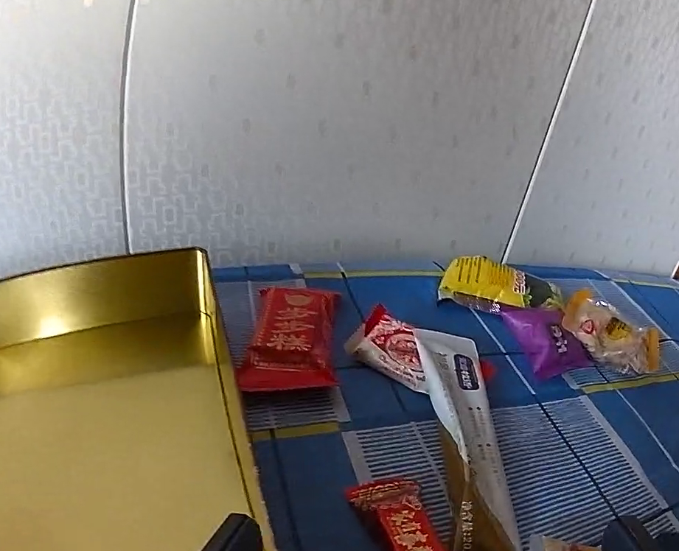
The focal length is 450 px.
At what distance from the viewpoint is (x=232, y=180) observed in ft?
1.247

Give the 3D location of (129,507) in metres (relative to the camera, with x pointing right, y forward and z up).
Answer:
(-0.108, 0.181, -0.102)

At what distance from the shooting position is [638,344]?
0.298 meters

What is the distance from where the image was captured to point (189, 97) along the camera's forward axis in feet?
1.093

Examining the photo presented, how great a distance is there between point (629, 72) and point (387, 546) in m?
0.518

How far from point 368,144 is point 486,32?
15.2cm

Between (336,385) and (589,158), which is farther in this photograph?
(589,158)

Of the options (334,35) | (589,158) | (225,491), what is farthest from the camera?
(589,158)

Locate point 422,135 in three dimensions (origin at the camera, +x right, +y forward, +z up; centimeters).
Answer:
(7.1, 40.1, 13.2)

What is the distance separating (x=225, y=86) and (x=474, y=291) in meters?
0.264

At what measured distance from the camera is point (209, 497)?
0.192 meters

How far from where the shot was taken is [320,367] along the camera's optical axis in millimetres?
267

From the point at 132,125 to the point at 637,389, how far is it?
0.460 m

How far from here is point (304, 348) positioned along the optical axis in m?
0.275

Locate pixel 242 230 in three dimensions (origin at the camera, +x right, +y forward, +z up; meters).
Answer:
(-0.089, 0.406, 0.044)

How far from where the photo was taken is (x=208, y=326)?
30.2 cm

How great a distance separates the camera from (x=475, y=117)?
40.2 cm

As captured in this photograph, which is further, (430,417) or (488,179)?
(488,179)

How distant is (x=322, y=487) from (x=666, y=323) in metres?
0.412

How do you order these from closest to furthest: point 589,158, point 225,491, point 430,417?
point 225,491, point 430,417, point 589,158

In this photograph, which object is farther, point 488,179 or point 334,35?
point 488,179

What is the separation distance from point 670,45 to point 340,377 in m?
0.525

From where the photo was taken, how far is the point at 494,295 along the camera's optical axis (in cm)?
35.0
